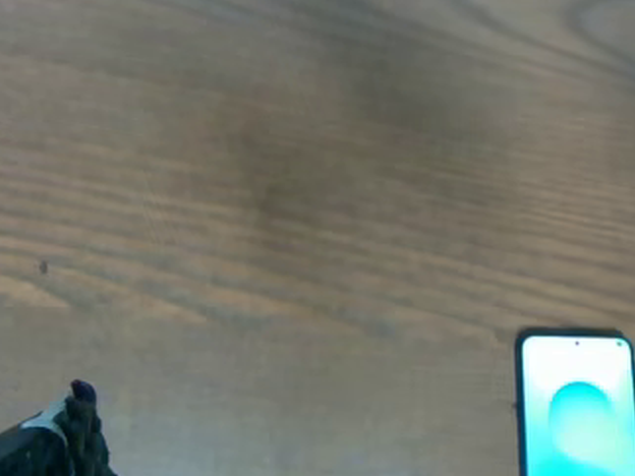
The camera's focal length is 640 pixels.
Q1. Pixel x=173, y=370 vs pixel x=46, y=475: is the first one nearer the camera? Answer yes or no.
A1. No.

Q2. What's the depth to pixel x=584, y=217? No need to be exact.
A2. About 41cm.

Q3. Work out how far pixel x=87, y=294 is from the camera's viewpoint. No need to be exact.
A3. About 37cm.

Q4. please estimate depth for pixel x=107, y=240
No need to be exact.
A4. About 38cm.

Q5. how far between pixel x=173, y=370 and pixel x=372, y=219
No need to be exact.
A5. About 14cm.

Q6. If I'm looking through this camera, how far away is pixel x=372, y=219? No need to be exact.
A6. About 39cm.

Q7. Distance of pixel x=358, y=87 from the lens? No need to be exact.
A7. About 42cm.

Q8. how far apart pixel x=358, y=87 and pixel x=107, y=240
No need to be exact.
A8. About 18cm.

